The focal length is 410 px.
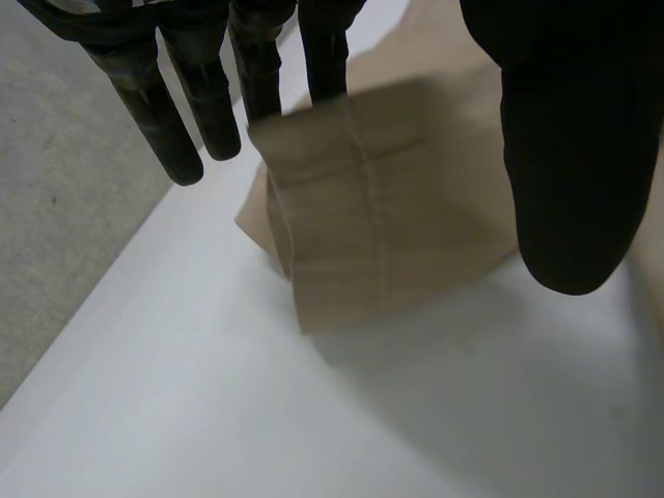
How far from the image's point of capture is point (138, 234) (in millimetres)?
539

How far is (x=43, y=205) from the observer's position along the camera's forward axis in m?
0.49

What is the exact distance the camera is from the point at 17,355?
506 mm

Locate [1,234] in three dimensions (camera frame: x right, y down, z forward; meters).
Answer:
(-0.390, -0.021, 0.475)

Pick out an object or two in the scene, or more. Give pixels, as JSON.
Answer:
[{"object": "raised leg hem", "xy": [353, 229]}]

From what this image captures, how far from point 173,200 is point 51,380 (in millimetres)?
247

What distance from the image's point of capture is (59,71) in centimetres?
47.8

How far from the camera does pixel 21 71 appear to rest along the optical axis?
0.46 metres

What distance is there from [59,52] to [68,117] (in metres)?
0.07

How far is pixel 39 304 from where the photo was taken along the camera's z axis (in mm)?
510

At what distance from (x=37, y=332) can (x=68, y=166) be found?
0.21 meters

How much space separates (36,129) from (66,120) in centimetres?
3.3

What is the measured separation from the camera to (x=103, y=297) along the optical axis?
491mm

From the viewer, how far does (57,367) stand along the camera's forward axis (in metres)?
0.45

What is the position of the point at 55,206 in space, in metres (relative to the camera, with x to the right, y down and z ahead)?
(-0.344, -0.057, 0.501)
